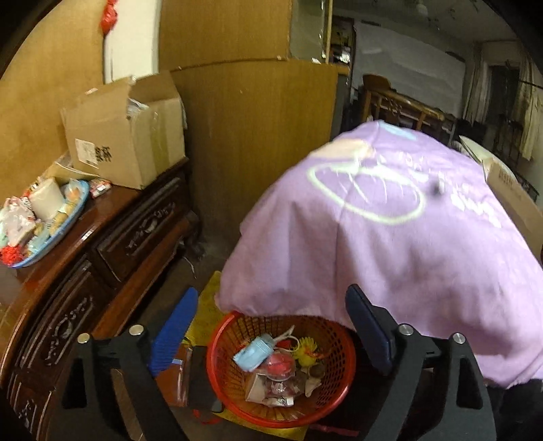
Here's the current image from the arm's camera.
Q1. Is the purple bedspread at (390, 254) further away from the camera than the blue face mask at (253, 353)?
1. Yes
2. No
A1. 2

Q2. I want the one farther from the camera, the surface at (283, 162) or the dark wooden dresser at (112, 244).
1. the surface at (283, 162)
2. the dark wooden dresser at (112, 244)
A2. 1

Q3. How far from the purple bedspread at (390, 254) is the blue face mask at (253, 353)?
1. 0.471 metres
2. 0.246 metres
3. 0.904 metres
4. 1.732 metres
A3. 2

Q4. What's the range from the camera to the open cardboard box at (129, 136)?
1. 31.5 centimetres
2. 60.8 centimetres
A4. 1

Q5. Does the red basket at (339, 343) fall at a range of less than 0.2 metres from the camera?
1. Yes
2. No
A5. 2

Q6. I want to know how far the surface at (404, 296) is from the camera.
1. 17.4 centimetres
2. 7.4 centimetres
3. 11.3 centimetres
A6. 1

